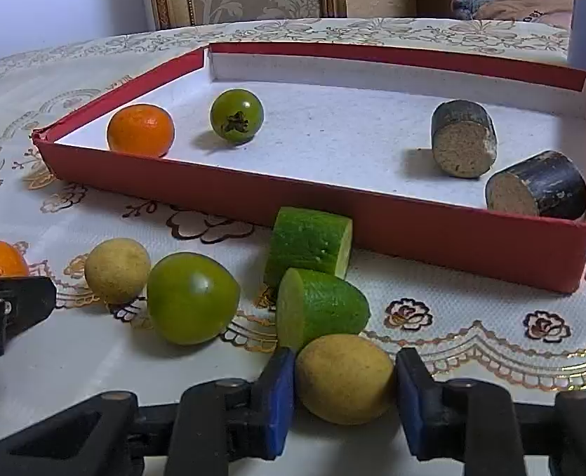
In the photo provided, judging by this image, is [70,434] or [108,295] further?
[108,295]

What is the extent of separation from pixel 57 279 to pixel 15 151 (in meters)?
0.21

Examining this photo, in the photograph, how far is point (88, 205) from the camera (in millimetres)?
297

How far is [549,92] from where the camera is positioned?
1.026 ft

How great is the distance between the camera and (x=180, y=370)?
0.18m

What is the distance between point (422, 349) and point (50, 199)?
0.25 m

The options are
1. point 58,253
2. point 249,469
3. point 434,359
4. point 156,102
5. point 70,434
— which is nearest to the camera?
point 70,434

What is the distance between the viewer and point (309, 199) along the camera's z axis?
0.725ft

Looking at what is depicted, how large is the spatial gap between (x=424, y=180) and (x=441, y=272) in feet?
0.24

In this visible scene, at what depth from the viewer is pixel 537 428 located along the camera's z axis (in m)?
0.09

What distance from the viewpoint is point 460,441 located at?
0.09 meters

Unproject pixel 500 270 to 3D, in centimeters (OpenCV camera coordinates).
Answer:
(8.2, 1.3, 19.7)

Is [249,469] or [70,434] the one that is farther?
[249,469]

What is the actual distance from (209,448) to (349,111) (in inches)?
12.00

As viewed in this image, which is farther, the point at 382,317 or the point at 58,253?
the point at 58,253

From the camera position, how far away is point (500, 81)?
32.9 centimetres

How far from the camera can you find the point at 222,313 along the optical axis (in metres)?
0.19

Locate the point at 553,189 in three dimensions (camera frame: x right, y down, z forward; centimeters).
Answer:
(10.7, -2.0, 19.7)

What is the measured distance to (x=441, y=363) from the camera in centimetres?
17.2

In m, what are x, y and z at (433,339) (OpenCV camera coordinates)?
(0.050, 0.037, 0.182)

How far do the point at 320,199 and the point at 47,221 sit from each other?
173mm

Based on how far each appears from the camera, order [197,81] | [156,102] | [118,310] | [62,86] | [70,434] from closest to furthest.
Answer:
[70,434] < [118,310] < [156,102] < [197,81] < [62,86]

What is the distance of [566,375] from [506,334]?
2.8cm
